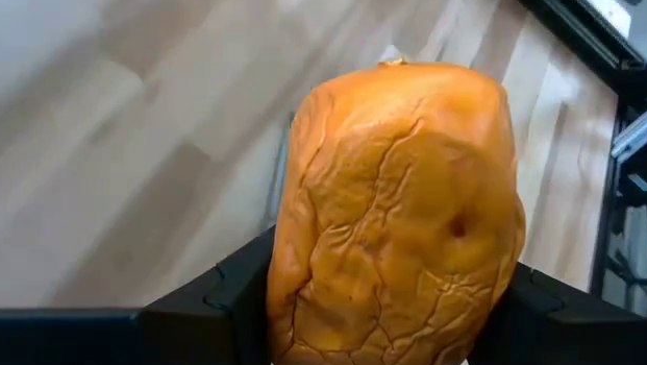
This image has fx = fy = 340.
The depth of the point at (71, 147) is 20.7 cm.
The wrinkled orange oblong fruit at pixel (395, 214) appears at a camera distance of 6.1 cm.
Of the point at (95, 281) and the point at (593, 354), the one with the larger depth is the point at (95, 281).
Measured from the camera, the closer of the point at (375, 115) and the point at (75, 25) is the point at (375, 115).
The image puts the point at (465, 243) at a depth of 6.3 cm.
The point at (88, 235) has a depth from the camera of 19.9 cm.
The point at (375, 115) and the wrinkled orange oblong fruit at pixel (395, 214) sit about 1.9 cm from each other.
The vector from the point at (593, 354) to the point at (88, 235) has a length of 23.4 cm.
